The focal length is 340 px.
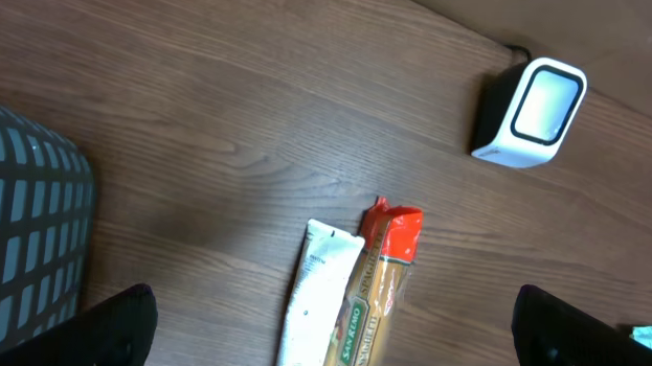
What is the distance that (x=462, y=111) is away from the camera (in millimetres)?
456

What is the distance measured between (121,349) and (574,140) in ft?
1.959

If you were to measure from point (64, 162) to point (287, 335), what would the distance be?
26.7 cm

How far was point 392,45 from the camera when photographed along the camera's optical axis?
1.429ft

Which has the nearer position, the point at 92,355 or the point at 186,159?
the point at 92,355

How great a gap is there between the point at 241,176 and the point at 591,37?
459mm

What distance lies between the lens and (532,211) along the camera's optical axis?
48.0 cm

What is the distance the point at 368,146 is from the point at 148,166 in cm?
25.6

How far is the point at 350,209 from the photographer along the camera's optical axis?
421 mm

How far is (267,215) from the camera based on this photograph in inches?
15.73

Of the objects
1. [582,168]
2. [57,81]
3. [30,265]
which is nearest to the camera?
[30,265]

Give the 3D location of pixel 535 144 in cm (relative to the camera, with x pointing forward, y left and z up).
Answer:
(40.5, -25.3, 4.6)

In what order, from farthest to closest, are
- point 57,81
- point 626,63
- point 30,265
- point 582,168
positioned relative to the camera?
point 582,168 > point 626,63 > point 57,81 > point 30,265

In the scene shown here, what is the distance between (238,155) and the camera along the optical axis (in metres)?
0.393

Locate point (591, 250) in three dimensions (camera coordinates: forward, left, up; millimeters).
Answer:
(502, -401, -102)

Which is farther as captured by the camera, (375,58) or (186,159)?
(375,58)

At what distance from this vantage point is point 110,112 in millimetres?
365

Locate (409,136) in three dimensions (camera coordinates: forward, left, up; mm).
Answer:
(440, -108, 60)

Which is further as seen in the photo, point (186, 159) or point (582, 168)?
point (582, 168)

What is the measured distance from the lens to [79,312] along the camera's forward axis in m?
0.358

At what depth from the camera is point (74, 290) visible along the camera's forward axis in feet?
1.057

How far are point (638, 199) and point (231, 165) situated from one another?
61.5cm

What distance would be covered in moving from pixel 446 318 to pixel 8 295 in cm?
44.6
